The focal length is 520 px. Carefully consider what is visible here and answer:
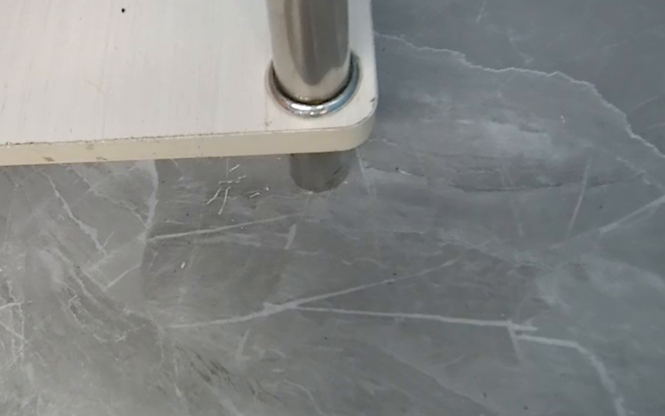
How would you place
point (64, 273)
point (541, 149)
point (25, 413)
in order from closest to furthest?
point (25, 413) → point (64, 273) → point (541, 149)

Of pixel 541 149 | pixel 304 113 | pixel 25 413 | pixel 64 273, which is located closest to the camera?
pixel 304 113

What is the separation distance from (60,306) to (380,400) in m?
0.142

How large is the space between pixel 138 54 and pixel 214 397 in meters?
0.132

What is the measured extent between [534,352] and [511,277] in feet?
0.085

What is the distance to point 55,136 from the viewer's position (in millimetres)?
172

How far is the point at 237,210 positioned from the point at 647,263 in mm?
155

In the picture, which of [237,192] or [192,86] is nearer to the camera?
[192,86]

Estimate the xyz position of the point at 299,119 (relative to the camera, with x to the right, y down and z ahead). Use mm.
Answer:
(-13, -28, 175)

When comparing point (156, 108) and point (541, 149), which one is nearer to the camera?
point (156, 108)

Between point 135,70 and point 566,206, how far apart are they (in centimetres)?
17.7

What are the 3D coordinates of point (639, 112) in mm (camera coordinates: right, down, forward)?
(118, -38, 253)

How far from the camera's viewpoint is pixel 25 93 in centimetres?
17.8

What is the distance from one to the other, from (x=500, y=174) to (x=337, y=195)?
66 mm

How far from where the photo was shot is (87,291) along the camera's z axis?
0.717ft

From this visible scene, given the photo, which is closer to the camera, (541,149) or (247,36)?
(247,36)

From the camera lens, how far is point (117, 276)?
0.221m

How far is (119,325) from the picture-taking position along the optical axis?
0.702 ft

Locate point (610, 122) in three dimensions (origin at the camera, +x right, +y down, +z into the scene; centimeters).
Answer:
(10.8, -3.4, 25.1)

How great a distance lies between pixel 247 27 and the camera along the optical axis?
0.188 m

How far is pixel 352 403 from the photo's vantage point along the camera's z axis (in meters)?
0.209

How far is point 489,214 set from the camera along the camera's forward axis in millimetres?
236

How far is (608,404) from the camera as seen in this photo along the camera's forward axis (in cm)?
21.4
